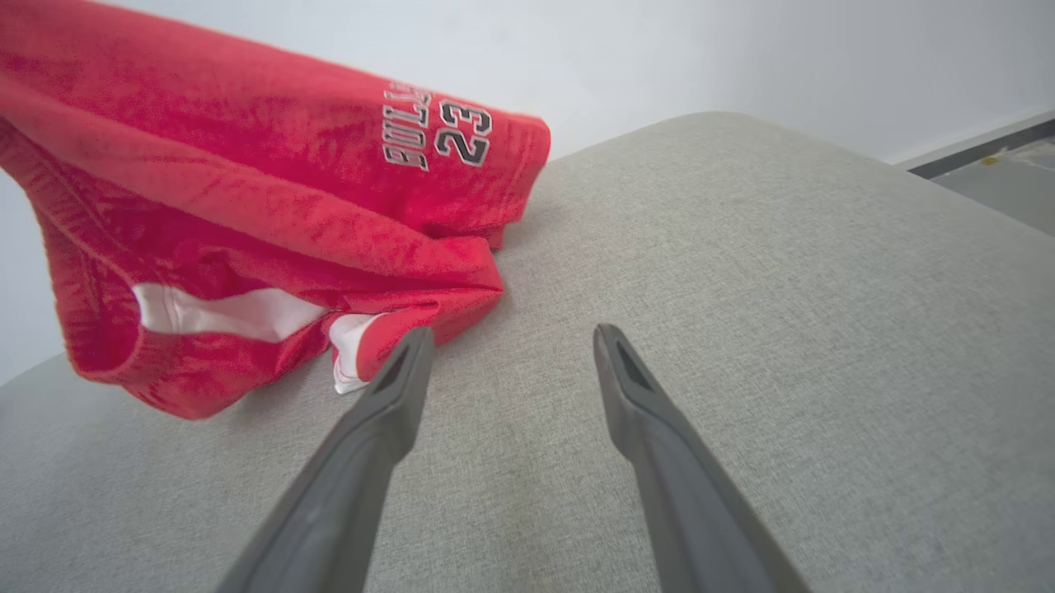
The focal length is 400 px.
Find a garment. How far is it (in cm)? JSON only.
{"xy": [248, 214], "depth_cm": 17.6}
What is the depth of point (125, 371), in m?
0.176
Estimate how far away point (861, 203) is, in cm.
24.8
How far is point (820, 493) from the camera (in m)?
0.146
